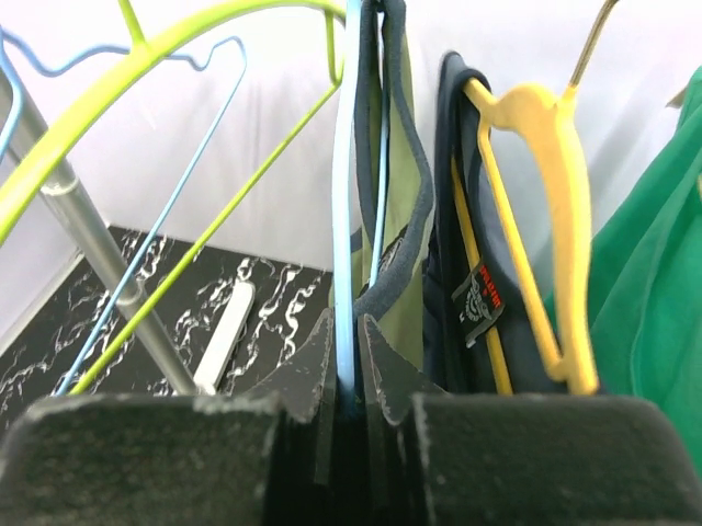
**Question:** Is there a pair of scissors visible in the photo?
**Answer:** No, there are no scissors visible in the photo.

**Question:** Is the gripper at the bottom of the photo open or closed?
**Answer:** Closed or nearly closed

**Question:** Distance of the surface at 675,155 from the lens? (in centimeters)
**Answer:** About 22.5 centimetres.

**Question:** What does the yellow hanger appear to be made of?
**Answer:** Plastic

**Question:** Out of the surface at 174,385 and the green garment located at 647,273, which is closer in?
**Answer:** The green garment located at 647,273.

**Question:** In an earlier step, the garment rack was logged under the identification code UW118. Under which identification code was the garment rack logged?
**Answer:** UW118

